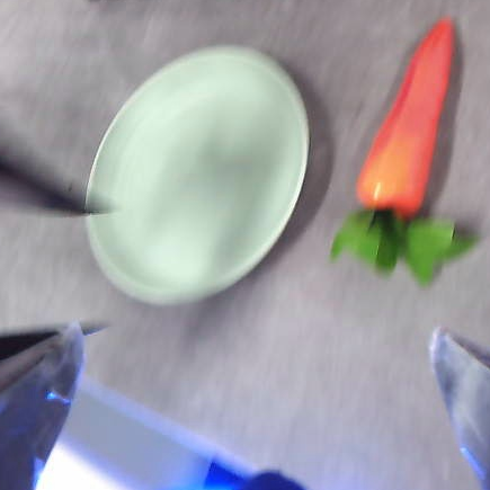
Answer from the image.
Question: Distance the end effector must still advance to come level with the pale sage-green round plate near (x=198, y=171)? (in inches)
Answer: It's 11.9 inches.

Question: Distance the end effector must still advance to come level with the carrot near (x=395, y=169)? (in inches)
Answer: It's 7.2 inches.

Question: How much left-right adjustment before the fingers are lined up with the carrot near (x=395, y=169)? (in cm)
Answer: Close to 8.1 centimeters right.

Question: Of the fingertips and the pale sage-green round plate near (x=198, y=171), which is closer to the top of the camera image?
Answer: The pale sage-green round plate near (x=198, y=171) is nearer the top of the camera image than the fingertips.

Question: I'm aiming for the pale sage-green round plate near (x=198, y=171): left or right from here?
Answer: left

